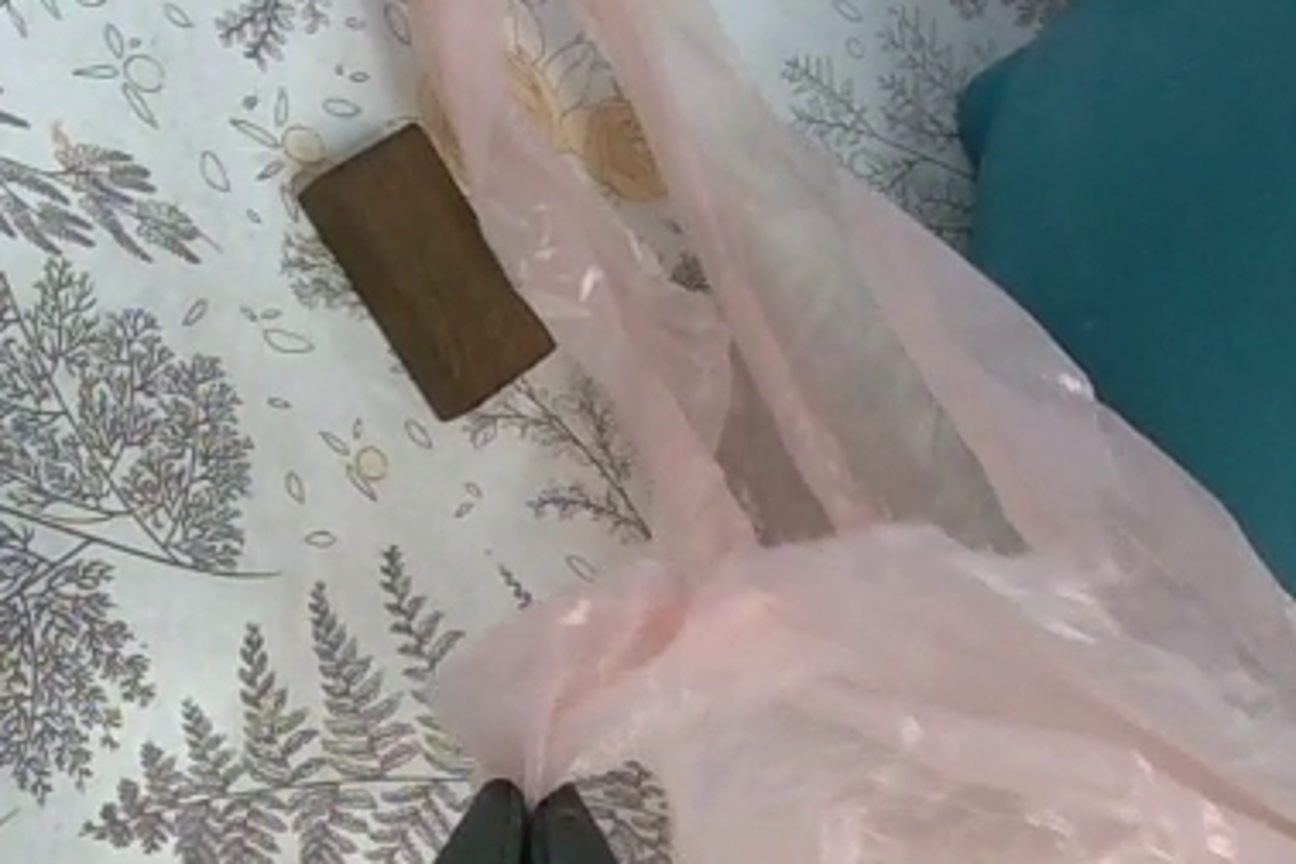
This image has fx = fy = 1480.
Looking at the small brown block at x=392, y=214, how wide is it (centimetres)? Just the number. 2.9
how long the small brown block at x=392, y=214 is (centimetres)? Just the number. 5.9
